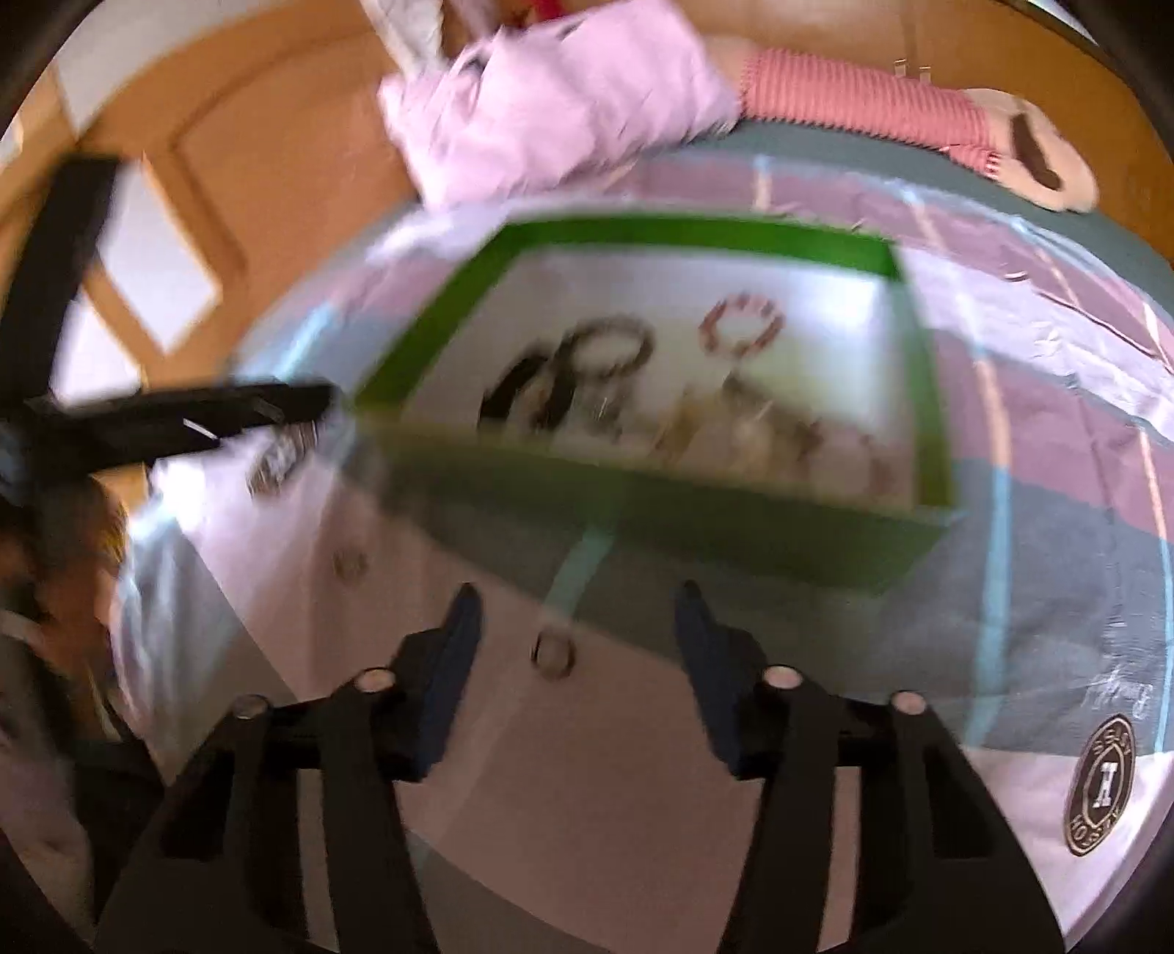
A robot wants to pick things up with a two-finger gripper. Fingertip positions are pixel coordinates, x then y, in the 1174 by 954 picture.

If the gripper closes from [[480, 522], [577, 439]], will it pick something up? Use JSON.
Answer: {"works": true}

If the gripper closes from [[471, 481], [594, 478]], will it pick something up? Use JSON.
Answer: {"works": false, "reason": "too_narrow"}

